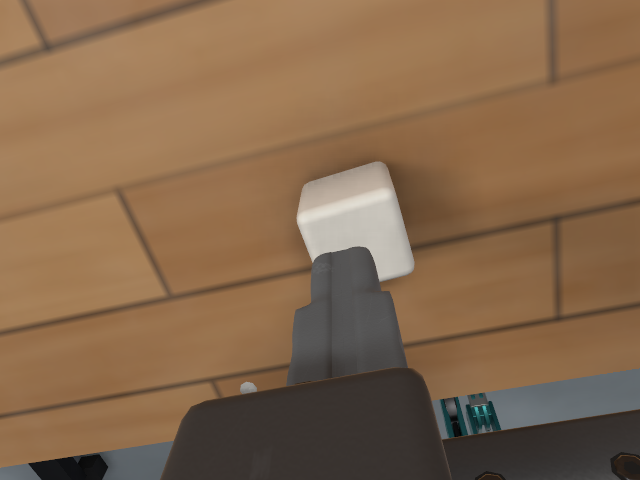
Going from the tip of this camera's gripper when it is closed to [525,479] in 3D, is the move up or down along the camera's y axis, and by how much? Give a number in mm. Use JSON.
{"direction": "down", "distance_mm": 17}

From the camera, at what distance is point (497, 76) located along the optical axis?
0.204 meters

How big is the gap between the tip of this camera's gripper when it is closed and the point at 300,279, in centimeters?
10.4

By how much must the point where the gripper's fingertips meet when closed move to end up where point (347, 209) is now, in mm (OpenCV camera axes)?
(1, -28, 31)

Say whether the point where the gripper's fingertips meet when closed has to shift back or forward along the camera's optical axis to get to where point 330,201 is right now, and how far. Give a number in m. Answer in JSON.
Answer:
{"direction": "forward", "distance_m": 0.036}

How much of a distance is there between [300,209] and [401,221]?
4.5 centimetres

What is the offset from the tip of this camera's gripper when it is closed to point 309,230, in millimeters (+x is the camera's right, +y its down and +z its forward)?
(-15, -19, 36)

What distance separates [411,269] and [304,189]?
6.5cm

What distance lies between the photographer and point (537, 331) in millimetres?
270

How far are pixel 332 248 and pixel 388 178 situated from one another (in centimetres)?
4.0

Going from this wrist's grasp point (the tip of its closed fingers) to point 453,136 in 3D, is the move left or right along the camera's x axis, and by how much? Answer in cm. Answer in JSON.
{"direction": "right", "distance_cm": 5.5}

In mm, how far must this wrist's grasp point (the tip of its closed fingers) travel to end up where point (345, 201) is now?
45

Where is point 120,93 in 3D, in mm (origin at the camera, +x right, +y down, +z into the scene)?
(-96, -70, 213)

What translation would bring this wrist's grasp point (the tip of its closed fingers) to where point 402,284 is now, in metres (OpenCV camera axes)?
(0.038, 0.011, 0.100)

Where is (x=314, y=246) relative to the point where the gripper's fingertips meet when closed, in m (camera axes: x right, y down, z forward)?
(-0.013, -0.012, 0.040)

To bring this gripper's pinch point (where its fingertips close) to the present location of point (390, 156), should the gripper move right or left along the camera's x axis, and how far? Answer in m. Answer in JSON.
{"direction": "right", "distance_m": 0.025}

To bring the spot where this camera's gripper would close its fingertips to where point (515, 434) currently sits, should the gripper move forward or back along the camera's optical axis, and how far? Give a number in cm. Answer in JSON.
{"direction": "back", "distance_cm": 9.2}

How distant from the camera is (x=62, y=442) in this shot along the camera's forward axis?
0.332m

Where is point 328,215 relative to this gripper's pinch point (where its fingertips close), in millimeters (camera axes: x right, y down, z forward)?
(-7, -26, 33)

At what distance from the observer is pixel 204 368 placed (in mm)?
293
